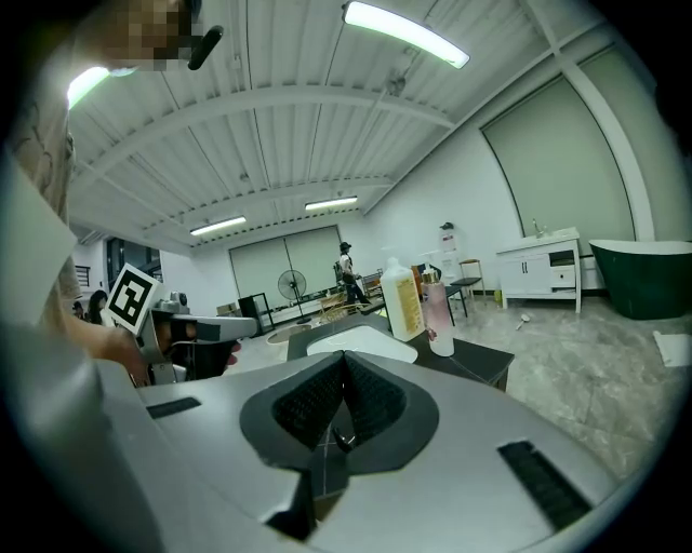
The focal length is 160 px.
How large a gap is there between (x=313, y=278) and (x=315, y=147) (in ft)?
10.690

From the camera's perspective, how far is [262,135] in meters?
1.555

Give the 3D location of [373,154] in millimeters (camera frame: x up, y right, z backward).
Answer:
(2212, 522, -2618)

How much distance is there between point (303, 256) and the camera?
4.580 m

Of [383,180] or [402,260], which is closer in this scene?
[383,180]

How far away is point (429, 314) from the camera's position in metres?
0.374

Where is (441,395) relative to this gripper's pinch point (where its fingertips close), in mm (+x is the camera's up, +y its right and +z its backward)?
(2, 47, 54)

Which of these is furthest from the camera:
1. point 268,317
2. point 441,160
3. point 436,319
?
point 268,317

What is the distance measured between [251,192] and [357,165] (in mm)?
2135

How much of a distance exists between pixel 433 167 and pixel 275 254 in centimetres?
434.6

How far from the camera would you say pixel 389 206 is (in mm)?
4114

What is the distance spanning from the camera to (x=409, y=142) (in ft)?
7.751

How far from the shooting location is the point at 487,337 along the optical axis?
136.3cm

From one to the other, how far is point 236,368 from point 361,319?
8.766 feet

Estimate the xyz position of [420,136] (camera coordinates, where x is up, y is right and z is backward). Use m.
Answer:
(2.428, 1.316, -2.227)

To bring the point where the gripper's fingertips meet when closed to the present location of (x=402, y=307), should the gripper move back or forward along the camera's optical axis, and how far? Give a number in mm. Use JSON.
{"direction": "forward", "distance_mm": 368}

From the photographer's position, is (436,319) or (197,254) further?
(197,254)

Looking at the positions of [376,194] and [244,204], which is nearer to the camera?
[244,204]

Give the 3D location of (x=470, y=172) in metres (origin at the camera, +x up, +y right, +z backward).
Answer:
(1.645, 2.021, -1.995)

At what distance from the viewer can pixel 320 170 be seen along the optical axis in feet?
8.892

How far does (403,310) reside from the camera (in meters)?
0.474

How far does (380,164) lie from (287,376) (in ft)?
12.519

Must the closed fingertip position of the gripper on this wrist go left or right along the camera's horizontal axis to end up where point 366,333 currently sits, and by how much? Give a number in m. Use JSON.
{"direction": "right", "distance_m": 0.098}

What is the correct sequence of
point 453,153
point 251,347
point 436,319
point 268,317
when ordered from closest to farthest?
point 436,319 → point 453,153 → point 251,347 → point 268,317

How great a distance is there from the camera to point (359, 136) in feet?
6.805

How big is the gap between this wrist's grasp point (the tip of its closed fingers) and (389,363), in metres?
0.039

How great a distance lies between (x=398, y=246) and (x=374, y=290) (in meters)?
1.391
